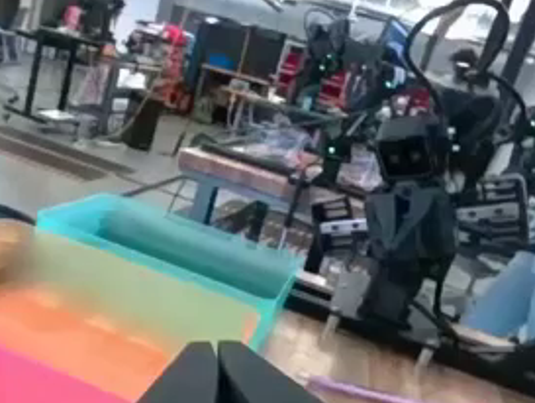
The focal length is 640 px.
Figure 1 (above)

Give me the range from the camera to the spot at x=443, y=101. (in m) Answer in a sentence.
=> It's about 0.63 m away.
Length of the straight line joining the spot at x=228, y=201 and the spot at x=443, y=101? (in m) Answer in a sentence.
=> I'd say 1.64 m.
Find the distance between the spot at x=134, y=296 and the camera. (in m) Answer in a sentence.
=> I'd say 0.55 m.
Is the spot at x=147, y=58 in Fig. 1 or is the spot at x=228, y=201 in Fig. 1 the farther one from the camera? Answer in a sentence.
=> The spot at x=147, y=58 in Fig. 1 lies farther out.
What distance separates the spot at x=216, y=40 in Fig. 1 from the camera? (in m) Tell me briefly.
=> Somewhere near 4.95 m.
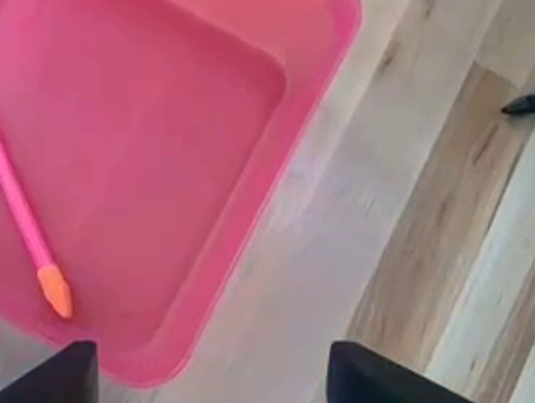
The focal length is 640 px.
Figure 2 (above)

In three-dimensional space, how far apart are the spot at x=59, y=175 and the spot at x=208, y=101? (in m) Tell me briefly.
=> About 0.08 m, straight-line.
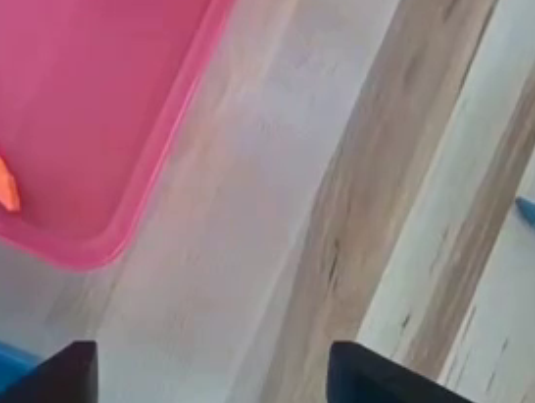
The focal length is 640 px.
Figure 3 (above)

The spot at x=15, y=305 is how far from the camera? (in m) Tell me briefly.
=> Estimated at 0.26 m.
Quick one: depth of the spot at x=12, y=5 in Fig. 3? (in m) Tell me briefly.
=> 0.28 m.
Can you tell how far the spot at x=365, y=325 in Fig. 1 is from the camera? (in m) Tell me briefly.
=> 0.74 m, roughly.
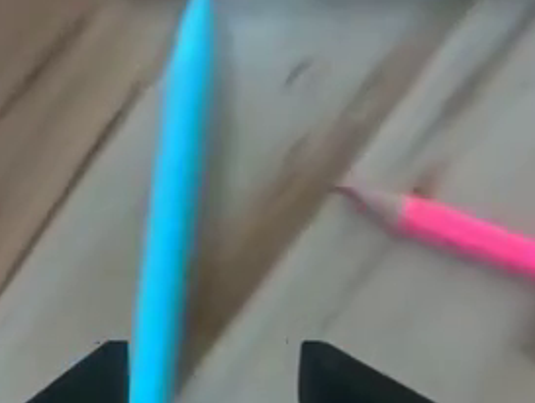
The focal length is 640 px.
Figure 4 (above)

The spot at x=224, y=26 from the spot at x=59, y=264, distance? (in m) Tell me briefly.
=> Straight line: 0.06 m.
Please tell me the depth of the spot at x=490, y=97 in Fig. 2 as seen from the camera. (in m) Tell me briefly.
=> Depth: 0.36 m.
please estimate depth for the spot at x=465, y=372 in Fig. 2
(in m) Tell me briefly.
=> Roughly 0.32 m.
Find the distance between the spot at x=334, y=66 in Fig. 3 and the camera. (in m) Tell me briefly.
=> Depth: 0.31 m.
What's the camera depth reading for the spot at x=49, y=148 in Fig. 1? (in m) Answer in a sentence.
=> The depth is 4.59 m.
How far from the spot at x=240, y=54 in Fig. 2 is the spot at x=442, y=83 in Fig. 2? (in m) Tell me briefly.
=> Estimated: 0.11 m.
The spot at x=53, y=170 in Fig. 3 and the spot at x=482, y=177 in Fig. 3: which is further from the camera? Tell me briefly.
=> Probably the spot at x=482, y=177 in Fig. 3.
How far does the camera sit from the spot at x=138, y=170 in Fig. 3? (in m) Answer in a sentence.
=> It's 0.28 m away.
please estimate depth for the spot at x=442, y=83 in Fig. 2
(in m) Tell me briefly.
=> Roughly 0.35 m from the viewpoint.
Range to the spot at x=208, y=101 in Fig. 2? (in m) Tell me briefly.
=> Approximately 0.32 m.
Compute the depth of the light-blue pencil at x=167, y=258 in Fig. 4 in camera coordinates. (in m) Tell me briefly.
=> Depth: 0.13 m.
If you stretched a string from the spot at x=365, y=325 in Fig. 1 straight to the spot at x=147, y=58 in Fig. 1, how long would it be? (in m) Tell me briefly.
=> Best guess: 4.52 m.
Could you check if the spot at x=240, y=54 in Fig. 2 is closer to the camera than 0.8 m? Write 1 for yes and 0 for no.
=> 1
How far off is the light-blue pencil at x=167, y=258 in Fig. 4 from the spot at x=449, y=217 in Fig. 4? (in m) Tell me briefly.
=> 0.06 m
